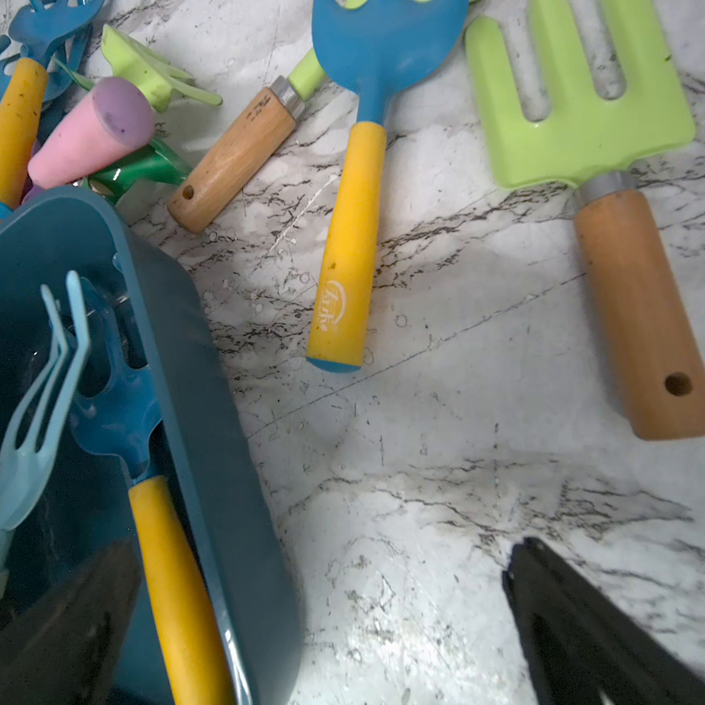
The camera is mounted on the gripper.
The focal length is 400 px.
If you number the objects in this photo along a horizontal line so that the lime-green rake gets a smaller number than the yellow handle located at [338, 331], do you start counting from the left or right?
right

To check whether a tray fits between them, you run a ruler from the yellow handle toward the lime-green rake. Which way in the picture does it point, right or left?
right

